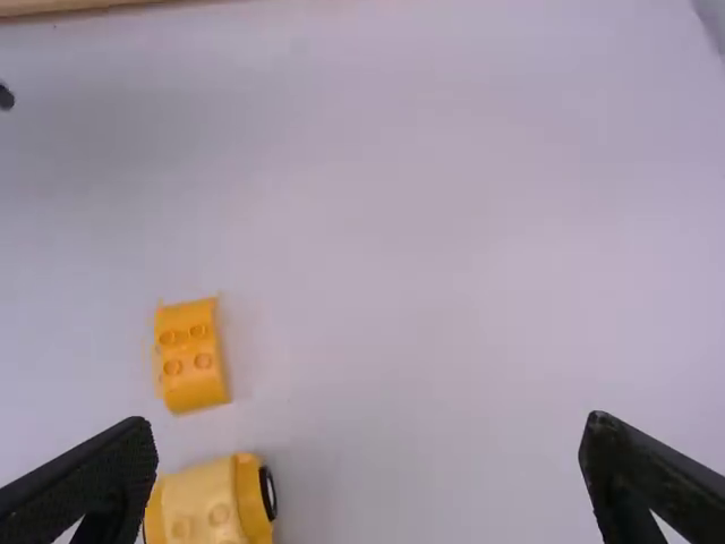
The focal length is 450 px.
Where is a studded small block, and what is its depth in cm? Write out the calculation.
Position in the image: (194, 353)
Edges: (180, 302), (196, 409)
Apparent span = √((196 − 180)² + (409 − 302)²) = 108 px
True span ≈ 6.1 cm
Depth = focal length × true span ÷ apparent span = 450 × 6.1 ÷ 108 = 25.4 cm
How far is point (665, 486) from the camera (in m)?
0.068
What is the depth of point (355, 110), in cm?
31.6
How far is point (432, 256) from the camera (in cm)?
29.1
